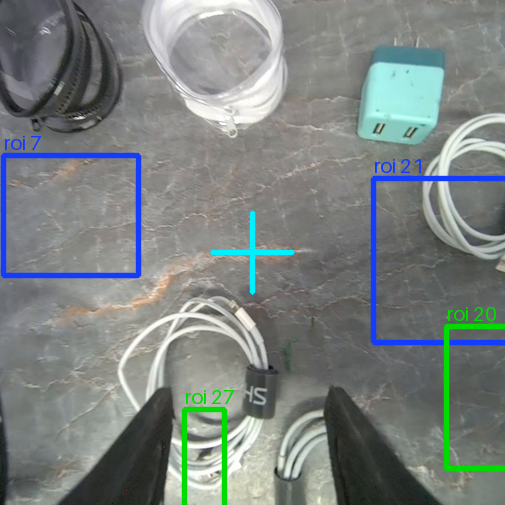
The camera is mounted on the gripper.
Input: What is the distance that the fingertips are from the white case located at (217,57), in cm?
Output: Approx. 22.2 centimetres.
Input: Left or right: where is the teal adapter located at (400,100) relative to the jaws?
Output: Right.
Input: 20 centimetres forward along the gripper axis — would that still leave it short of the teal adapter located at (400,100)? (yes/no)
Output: No.
